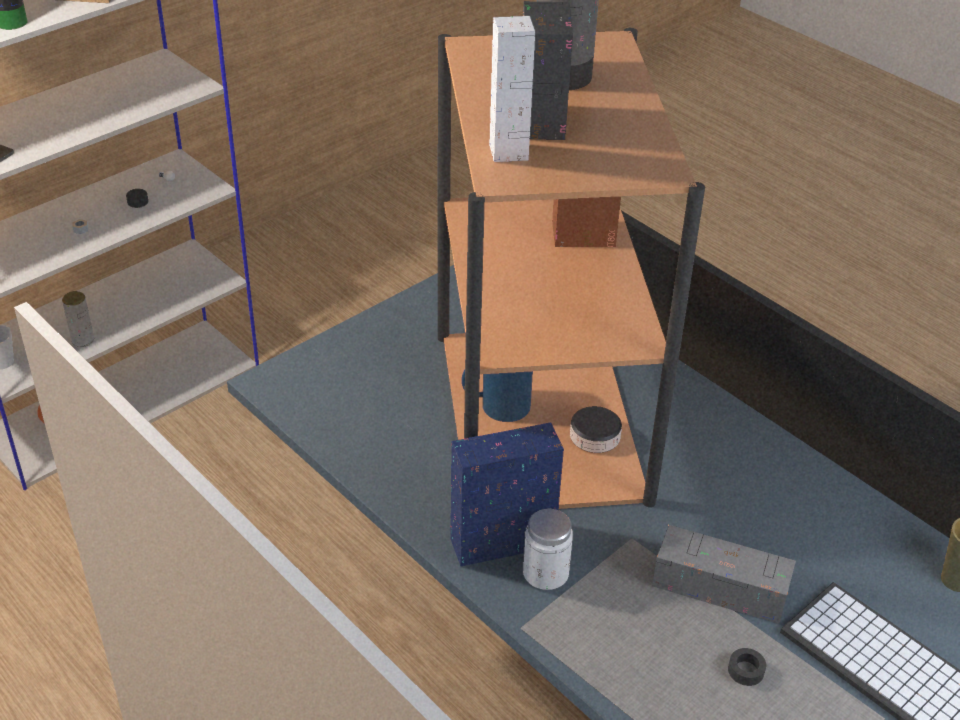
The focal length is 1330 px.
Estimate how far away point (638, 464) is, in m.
2.20
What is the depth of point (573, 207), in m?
2.10
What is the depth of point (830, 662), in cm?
190.2
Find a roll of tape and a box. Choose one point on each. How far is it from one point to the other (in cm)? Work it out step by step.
Roll of tape: at (744, 675), depth ≈ 187.4 cm
Box: at (723, 573), depth ≈ 195.1 cm
Difference in the image plane ≈ 13.2 cm
Depth difference = 195.1 − 187.4 = 7.7 cm
Distance = √(difference in the image plane² + depth difference²) = √(13.2² + 7.7²) = 15.3 cm
